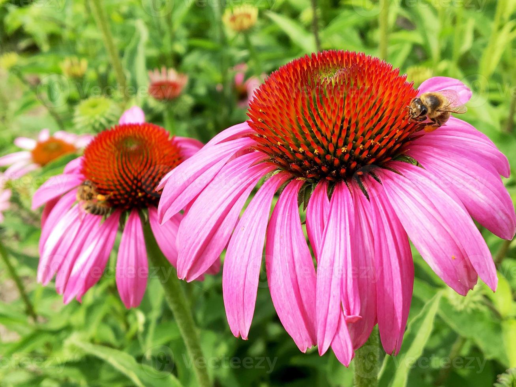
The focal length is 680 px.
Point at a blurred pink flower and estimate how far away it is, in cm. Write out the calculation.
Location: (114, 198)
Opposite edges: (65, 302), (151, 124)
Apparent size = √((151 - 65)² + (302 - 124)²) = 198 px
Actual size ≈ 5.7 cm
Depth = focal length · actual size / apparent size = 680 · 5.7 / 198 = 19.6 cm
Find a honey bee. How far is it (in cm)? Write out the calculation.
Location: (435, 108)
Opposite edges: (408, 114), (460, 102)
Apparent size = √((460 - 408)² + (114 - 102)²) = 53 px
Actual size ≈ 1.2 cm
Depth = focal length · actual size / apparent size = 680 · 1.2 / 53 = 15.4 cm
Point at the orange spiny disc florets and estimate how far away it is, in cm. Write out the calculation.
Location: (332, 115)
Opposite edges: (250, 124), (415, 95)
Apparent size = √((415 - 250)² + (124 - 95)²) = 168 px
Actual size ≈ 4.0 cm
Depth = focal length · actual size / apparent size = 680 · 4.0 / 168 = 16.2 cm
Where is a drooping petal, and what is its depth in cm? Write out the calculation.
Location: (391, 270)
Opposite edges: (381, 186), (396, 352)
Apparent size = √((396 - 381)² + (352 - 186)²) = 167 px
Actual size ≈ 3.4 cm
Depth = focal length · actual size / apparent size = 680 · 3.4 / 167 = 13.8 cm
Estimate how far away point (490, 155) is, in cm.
15.5
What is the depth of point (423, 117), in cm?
15.7
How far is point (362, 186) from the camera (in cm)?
15.5
